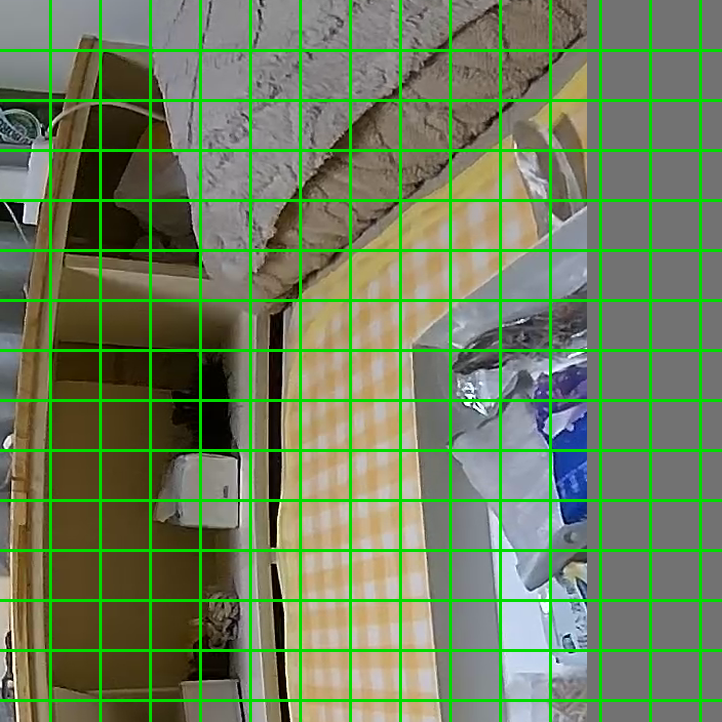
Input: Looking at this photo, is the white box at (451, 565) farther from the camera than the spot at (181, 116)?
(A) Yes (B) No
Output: (B)
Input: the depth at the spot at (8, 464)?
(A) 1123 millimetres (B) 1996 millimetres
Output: (A)
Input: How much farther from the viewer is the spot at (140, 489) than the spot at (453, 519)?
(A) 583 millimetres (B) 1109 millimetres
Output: (A)
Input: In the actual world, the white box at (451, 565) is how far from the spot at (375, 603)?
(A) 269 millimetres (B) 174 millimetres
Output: (B)
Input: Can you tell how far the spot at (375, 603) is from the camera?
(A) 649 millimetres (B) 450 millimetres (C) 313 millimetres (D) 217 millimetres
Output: (A)
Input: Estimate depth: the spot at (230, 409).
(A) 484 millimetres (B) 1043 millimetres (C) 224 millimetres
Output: (B)
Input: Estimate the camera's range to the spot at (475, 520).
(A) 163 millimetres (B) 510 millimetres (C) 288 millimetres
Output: (B)
